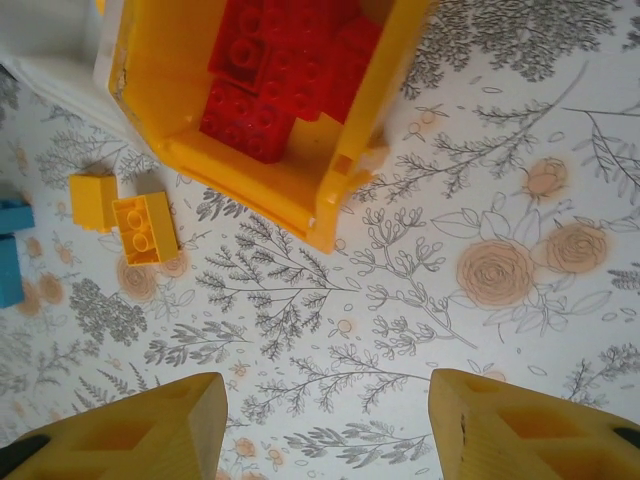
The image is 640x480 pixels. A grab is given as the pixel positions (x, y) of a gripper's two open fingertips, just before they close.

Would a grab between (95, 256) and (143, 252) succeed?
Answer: No

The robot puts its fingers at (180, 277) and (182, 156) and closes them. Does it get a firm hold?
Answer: No

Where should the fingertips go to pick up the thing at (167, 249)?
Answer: [[145, 164], [150, 281]]

